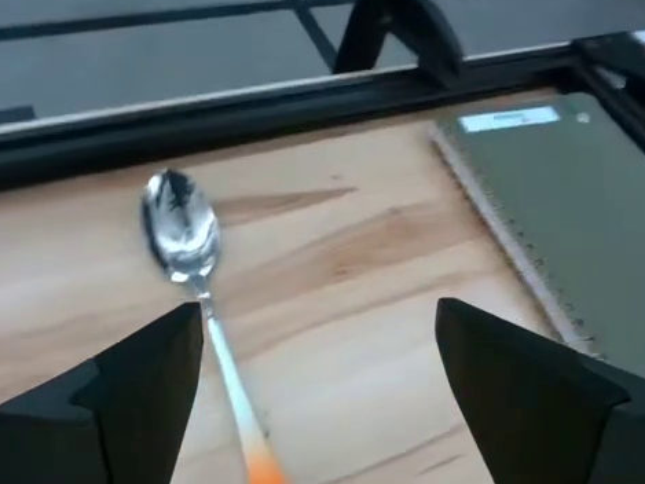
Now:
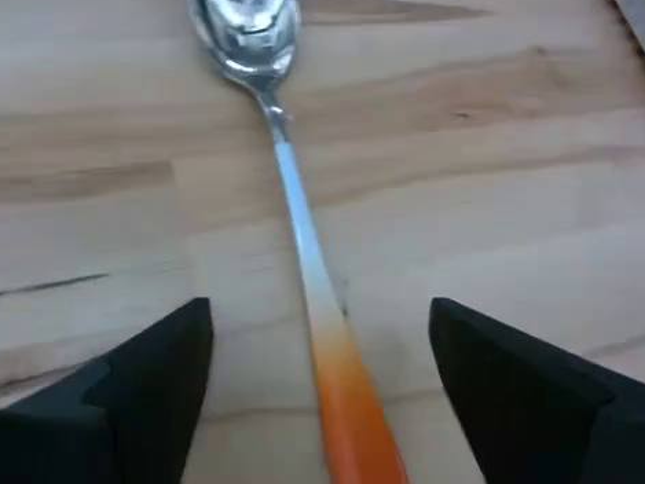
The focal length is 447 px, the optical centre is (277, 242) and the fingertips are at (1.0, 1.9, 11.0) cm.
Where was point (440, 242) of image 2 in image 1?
[332, 370]
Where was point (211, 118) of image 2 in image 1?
[162, 309]
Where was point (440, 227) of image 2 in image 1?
[331, 359]
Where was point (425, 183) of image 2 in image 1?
[318, 328]
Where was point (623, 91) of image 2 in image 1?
[459, 229]
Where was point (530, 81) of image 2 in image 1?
[389, 236]
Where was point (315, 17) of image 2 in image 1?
[232, 218]
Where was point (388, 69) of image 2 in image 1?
[286, 247]
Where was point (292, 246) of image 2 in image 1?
[225, 394]
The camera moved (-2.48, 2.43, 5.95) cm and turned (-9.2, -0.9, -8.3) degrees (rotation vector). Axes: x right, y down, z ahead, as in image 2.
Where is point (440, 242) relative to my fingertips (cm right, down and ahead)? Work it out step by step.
In image 1: (332, 370)
Lens distortion: small
Without the rotation = (332, 370) rotated by (9.2, 0.9, 8.3) degrees = (324, 302)
Disparity in x = 324 − 440 = -116 px
Pixels from centre = 324 − 277 = 47 px
Depth = (focal length × move right − pixels from centre × move ahead) / disparity = (447 × (-2.48) − 47 × 5.95) / (-116) = (-1108.56 − 279.65) / (-116) = -1388.21 / (-116) = 12.0 cm
Right of the camera = (x − centre x) × depth / focal length = (440 − 277) × 12.0 / 447 = 4.4 cm
Down from the camera = (y − centre y) × depth / focal length = (242 − 242) × 12.0 / 447 = 0.0 cm
Offset = (right, down, depth) − fingertips = (4.4, 0.0, 12.0) − (1.0, 1.9, 11.0) = (3.4, -1.9, 1.0) cm
Between the fingers? no
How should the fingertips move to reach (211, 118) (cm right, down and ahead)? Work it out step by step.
In image 1: (162, 309)
Lens distortion: small
Without the rotation = (162, 309) rotated by (9.2, 0.9, 8.3) degrees = (167, 220)
Disparity in y = 220 − 118 = 102 px
Pixels from centre = 220 − 242 = -22 px
Depth = (focal length × move down − pixels from centre × move ahead) / disparity = (447 × 2.43 − (-22) × 5.95) / 102 = (1086.21 − (-130.9)) / 102 = 1217.11 / 102 = 11.9 cm
Right of the camera = (x − centre x) × depth / focal length = (211 − 277) × 11.9 / 447 = -1.8 cm
Down from the camera = (y − centre y) × depth / focal length = (118 − 242) × 11.9 / 447 = -3.3 cm
Offset = (right, down, depth) − fingertips = (-1.8, -3.3, 11.9) − (1.0, 1.9, 11.0) = (-2.8, -5.2, 0.9) cm
Between the fingers? no
